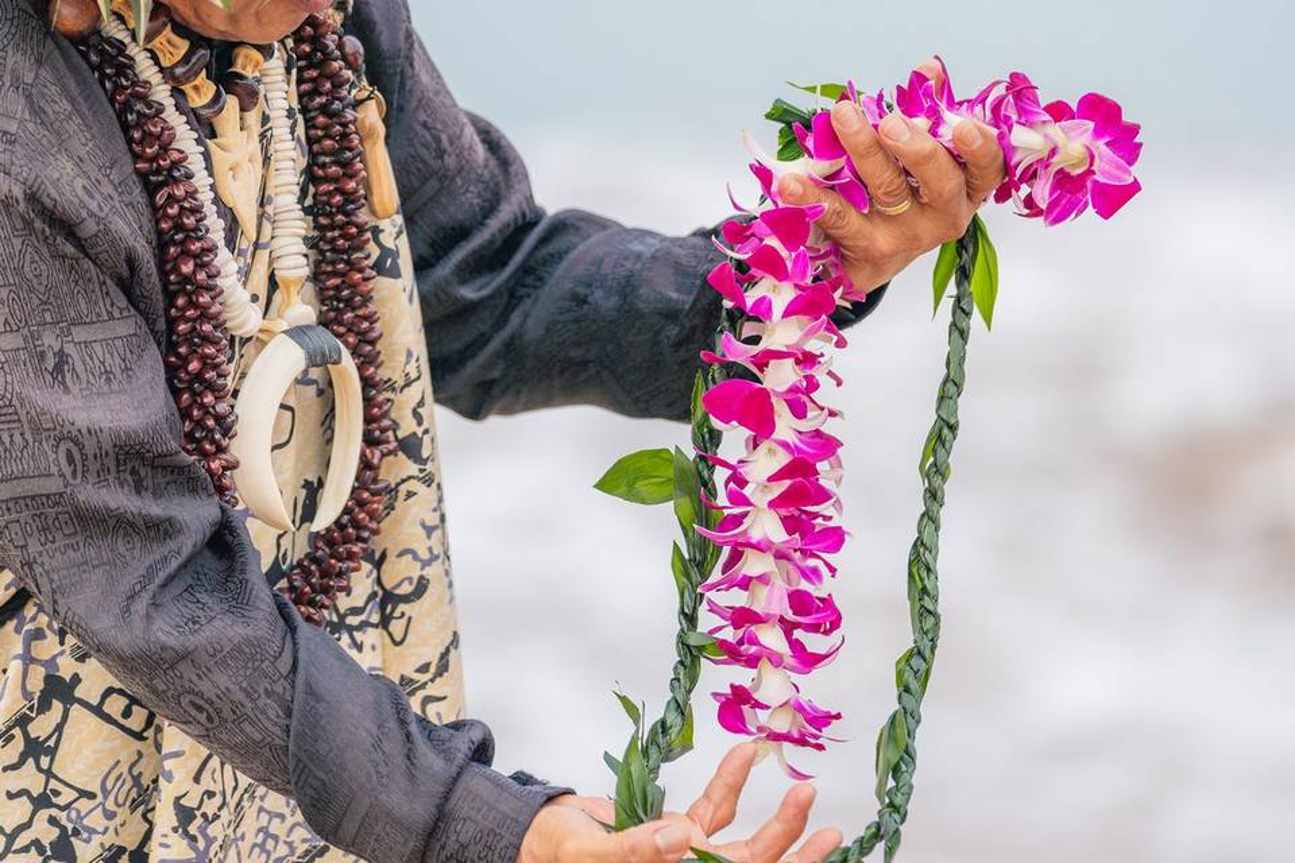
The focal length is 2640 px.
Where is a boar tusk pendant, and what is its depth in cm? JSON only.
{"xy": [265, 414], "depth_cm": 139.3}
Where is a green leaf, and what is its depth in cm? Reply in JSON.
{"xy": [985, 274], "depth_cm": 134.6}
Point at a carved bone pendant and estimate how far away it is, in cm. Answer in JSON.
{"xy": [238, 162], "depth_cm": 137.6}
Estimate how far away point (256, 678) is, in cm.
127.4
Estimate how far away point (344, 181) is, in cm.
146.2
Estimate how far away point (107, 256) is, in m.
1.266
